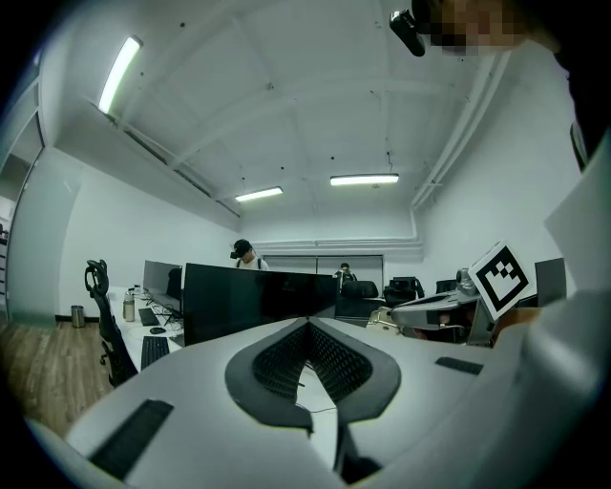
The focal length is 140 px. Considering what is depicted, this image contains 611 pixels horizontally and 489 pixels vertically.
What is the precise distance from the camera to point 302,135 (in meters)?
2.10

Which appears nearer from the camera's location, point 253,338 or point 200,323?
point 253,338

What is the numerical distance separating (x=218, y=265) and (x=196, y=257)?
2.301 feet

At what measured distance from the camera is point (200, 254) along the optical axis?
315.4 cm

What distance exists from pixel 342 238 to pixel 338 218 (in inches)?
25.26

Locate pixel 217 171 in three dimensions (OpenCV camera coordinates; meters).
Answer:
(-2.067, -1.768, 2.900)

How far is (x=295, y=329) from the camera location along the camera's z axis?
9.0 centimetres

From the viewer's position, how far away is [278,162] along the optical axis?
2.73 m

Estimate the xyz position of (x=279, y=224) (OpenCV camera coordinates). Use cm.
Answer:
(-71.7, -59.7, 403.9)

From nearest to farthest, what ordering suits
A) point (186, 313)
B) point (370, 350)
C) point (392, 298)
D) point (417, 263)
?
point (370, 350) < point (186, 313) < point (392, 298) < point (417, 263)

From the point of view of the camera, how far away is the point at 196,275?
46.3 centimetres

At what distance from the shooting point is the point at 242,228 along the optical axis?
178.08 inches

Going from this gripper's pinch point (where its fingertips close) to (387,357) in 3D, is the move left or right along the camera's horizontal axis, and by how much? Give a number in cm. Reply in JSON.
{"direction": "right", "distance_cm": 3.1}

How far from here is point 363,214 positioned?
3.33m

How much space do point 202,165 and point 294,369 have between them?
399.3 cm

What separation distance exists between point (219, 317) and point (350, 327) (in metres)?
0.56

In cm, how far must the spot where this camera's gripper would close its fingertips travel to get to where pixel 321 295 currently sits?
51.4

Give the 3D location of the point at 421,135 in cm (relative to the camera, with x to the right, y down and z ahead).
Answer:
(197.3, -187.3, 167.4)

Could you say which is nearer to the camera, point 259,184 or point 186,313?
point 186,313

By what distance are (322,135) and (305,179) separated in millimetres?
1004

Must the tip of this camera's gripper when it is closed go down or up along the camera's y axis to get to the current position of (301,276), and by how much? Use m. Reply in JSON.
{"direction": "down", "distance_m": 0.072}

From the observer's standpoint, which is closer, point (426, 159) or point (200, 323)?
point (200, 323)

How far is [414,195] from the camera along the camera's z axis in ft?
9.78

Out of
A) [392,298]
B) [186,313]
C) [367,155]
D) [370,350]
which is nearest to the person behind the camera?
[370,350]

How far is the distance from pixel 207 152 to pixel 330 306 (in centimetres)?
351.7

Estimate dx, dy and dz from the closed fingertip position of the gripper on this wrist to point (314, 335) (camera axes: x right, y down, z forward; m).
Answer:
(-0.001, 0.012, -0.015)

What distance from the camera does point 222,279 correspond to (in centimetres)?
49.3
